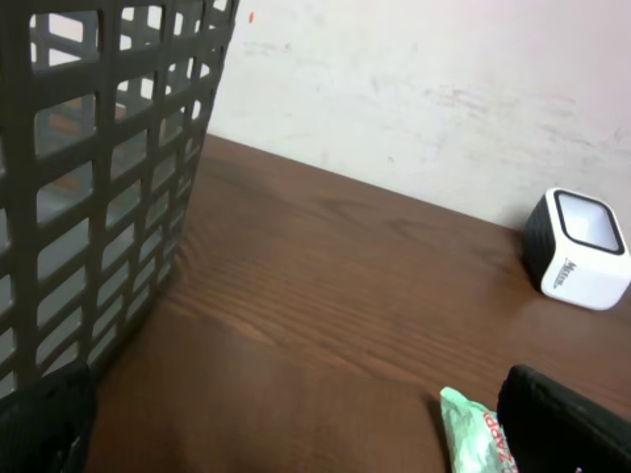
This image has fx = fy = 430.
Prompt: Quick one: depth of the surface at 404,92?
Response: 55.3 centimeters.

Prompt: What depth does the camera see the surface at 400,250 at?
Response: 48.7 centimeters.

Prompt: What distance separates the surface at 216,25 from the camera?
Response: 21.1 centimeters.

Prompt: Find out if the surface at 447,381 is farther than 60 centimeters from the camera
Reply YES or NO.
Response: NO.

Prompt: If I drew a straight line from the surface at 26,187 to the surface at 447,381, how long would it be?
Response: 32.0 centimeters.

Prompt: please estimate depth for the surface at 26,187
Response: 10.7 centimeters.

